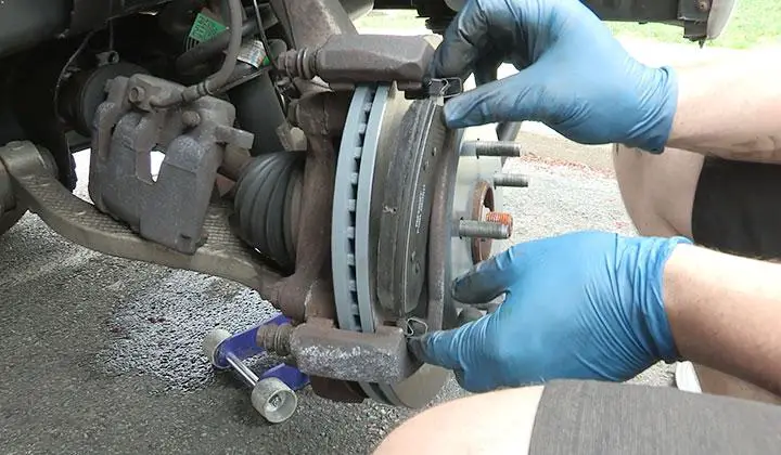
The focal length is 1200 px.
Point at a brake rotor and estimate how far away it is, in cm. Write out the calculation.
Location: (404, 223)
Edges: (397, 405), (401, 93)
Size in pixels = √((401 − 397)² + (405 − 93)²) = 312 px
Physical size ≈ 27.2 cm
Depth = focal length × physical size / size in pixels = 1200 × 27.2 / 312 = 104.6 cm
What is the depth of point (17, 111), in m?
1.34
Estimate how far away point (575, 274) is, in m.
1.02
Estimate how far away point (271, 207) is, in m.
1.16
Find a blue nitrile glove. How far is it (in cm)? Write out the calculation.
Location: (561, 312)
Edges: (411, 351), (689, 241)
Size in pixels = √((689 − 411)² + (351 − 241)²) = 299 px
Physical size ≈ 25.1 cm
Depth = focal length × physical size / size in pixels = 1200 × 25.1 / 299 = 100.7 cm
